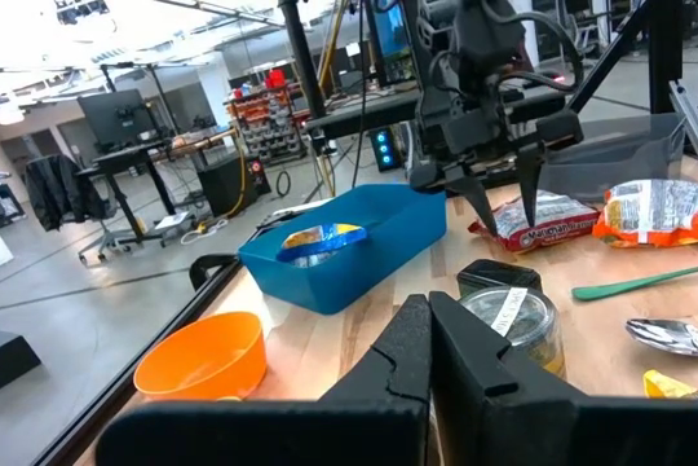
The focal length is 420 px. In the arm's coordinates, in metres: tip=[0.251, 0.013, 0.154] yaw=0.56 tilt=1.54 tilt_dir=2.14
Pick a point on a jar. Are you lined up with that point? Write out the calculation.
Jar: at (521, 317)
Where the gripper would land if lowered vertically: below the picture
Offset right in the picture ≈ 0.039 m
Offset up in the picture ≈ 0.078 m
Picture right, in the arm's axes = (cos(yaw), sin(yaw)) = (cos(0.56), sin(0.56)) = (0.847, 0.531)
Picture up, in the arm's axes = (-sin(yaw), cos(yaw)) = (-0.531, 0.847)
Move = offset right · picture right + offset up · picture up = 0.039 · (0.847, 0.531) + 0.078 · (-0.531, 0.847) = (-0.008, 0.087) m
New position = tip + move = (0.251, 0.013) + (-0.008, 0.087) = (0.243, 0.100) m
Length of the move = √((-0.008)² + 0.087²) = 0.087 m
Lined up (within 0.02 m)? 0.087 ≥ 0.02, so no
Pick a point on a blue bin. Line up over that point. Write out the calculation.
Blue bin: at (401, 214)
Where the gripper would land if lowered vertically: below the picture
Offset right in the picture ≈ -0.024 m
Offset up in the picture ≈ 0.407 m
Picture right, in the arm's axes = (cos(yaw), sin(yaw)) = (cos(0.56), sin(0.56)) = (0.847, 0.531)
Picture up, in the arm's axes = (-sin(yaw), cos(yaw)) = (-0.531, 0.847)
Move = offset right · picture right + offset up · picture up = -0.024 · (0.847, 0.531) + 0.407 · (-0.531, 0.847) = (-0.236, 0.332) m
New position = tip + move = (0.251, 0.013) + (-0.236, 0.332) = (0.015, 0.345) m
Length of the move = √((-0.236)² + 0.332²) = 0.407 m
Lined up before the move (within 0.02 m)? 0.407 ≥ 0.02, so no
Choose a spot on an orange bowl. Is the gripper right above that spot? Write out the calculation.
Orange bowl: at (217, 377)
Where the gripper would land if lowered vertically: below the picture
Offset right in the picture ≈ -0.197 m
Offset up in the picture ≈ 0.187 m
Picture right, in the arm's axes = (cos(yaw), sin(yaw)) = (cos(0.56), sin(0.56)) = (0.847, 0.531)
Picture up, in the arm's axes = (-sin(yaw), cos(yaw)) = (-0.531, 0.847)
Move = offset right · picture right + offset up · picture up = -0.197 · (0.847, 0.531) + 0.187 · (-0.531, 0.847) = (-0.266, 0.054) m
New position = tip + move = (0.251, 0.013) + (-0.266, 0.054) = (-0.015, 0.067) m
Length of the move = √((-0.266)² + 0.054²) = 0.271 m
Lined up (within 0.02 m)? 0.271 ≥ 0.02, so no
